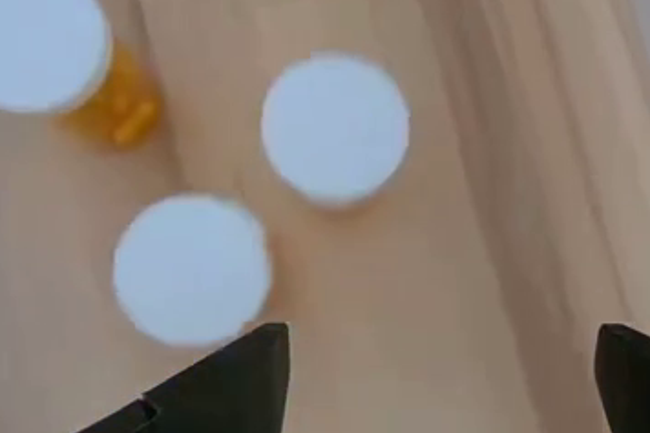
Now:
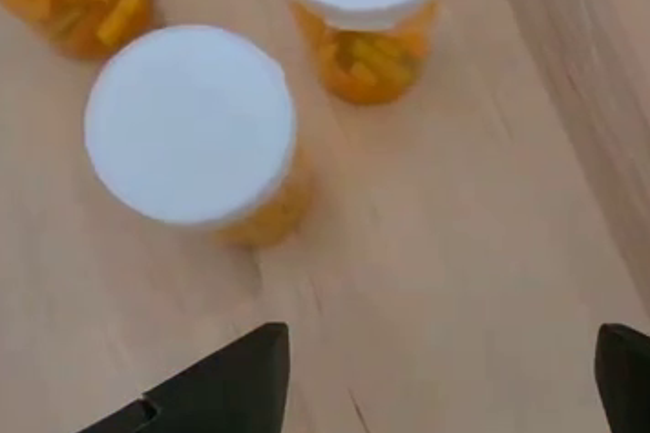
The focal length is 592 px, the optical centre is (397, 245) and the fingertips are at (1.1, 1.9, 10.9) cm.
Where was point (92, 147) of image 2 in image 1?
[118, 284]
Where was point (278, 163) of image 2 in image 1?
[257, 307]
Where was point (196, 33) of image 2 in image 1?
[199, 203]
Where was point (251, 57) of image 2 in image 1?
[238, 221]
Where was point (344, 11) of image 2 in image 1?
[313, 196]
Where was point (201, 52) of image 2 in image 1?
[202, 221]
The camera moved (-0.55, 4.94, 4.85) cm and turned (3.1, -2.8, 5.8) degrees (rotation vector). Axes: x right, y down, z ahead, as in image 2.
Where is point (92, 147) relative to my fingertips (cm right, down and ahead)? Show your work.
Same point in image 1: (118, 284)
Lens distortion: small
Corrected for the turn = (118, 284) rotated by (-3.1, 2.8, -5.8) degrees = (158, 341)
Shift in y = 341 − 147 = 194 px
Pixels from centre = 341 − 245 = 96 px
Depth = (focal length × move down − pixels from centre × move ahead) / shift = (592 × 4.94 − 96 × 4.85) / 194 = (2924.48 − 465.6) / 194 = 2458.88 / 194 = 12.7 cm
Right of the camera = (x − centre x) × depth / focal length = (92 − 397) × 12.7 / 592 = -6.5 cm
Down from the camera = (y − centre y) × depth / focal length = (147 − 245) × 12.7 / 592 = -2.1 cm
From the fingertips = (right, down, depth) − fingertips = (-6.5, -2.1, 12.7) − (1.1, 1.9, 10.9) = (-7.6, -4.0, 1.8) cm
Between the fingers? no
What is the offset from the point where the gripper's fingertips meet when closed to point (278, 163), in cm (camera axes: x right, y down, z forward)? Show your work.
Same point in image 1: (257, 307)
Lens distortion: small
Corrected for the turn = (257, 307) rotated by (-3.1, 2.8, -5.8) degrees = (295, 351)
Shift in y = 351 − 163 = 188 px
Pixels from centre = 351 − 245 = 106 px
Depth = (focal length × move down − pixels from centre × move ahead) / shift = (592 × 4.94 − 106 × 4.85) / 188 = (2924.48 − 514.1) / 188 = 2410.38 / 188 = 12.8 cm
Right of the camera = (x − centre x) × depth / focal length = (278 − 397) × 12.8 / 592 = -2.6 cm
Down from the camera = (y − centre y) × depth / focal length = (163 − 245) × 12.8 / 592 = -1.8 cm
From the fingertips = (right, down, depth) − fingertips = (-2.6, -1.8, 12.8) − (1.1, 1.9, 10.9) = (-3.7, -3.7, 1.9) cm
Between the fingers? no
